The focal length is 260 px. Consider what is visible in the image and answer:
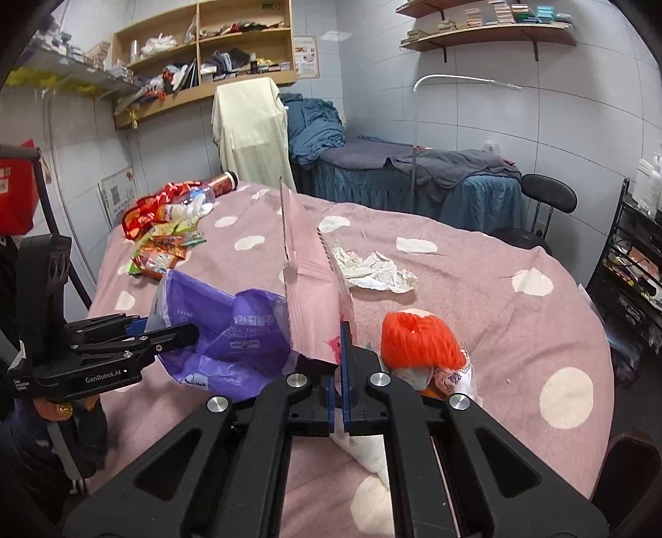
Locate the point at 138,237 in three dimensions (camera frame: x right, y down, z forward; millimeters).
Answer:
(-627, -95, 629)

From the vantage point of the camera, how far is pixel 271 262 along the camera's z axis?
0.442 metres

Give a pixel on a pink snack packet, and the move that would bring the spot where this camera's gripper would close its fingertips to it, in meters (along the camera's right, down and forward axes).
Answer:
(310, 298), offset (-0.011, -0.024, -0.024)

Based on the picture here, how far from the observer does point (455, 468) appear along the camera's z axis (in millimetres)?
48

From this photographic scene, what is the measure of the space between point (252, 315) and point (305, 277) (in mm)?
67

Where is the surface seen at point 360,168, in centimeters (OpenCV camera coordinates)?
(12.6, -51.7, 125.8)

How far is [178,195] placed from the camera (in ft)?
2.588

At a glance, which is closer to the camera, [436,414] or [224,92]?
[436,414]

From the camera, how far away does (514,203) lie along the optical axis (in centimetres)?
94.4

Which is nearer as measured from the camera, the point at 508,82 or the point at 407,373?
the point at 407,373

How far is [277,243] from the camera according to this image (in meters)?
0.507

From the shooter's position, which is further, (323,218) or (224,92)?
(224,92)

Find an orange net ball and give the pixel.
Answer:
[418,339]

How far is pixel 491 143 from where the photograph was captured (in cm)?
115.0

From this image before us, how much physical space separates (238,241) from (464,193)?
773mm

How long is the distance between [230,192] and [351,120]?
7.362 ft

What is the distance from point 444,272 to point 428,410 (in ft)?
0.907

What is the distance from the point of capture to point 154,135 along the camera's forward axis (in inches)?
58.20

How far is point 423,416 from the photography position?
63 millimetres
